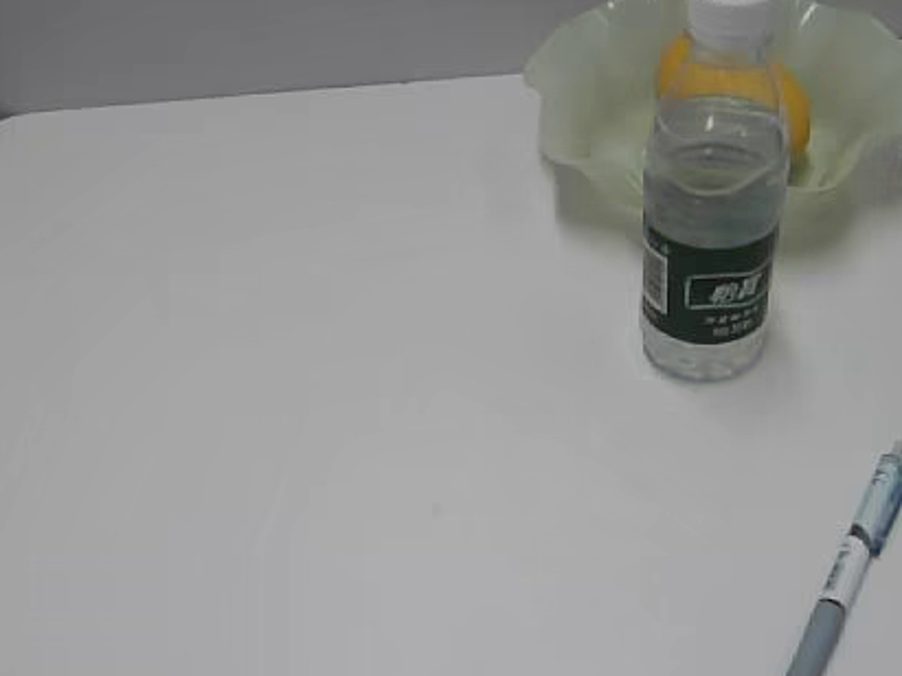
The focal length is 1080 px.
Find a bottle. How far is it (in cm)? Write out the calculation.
Position in the image: (718, 152)
Opposite edges: (643, 185), (784, 187)
Apparent span = √((784 − 643)² + (187 − 185)²) = 141 px
Real span ≈ 5.7 cm
Depth = focal length × real span ÷ apparent span = 1080 × 5.7 ÷ 141 = 43.7 cm
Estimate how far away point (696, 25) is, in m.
0.397
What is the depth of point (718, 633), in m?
0.411
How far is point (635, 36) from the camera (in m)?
0.633
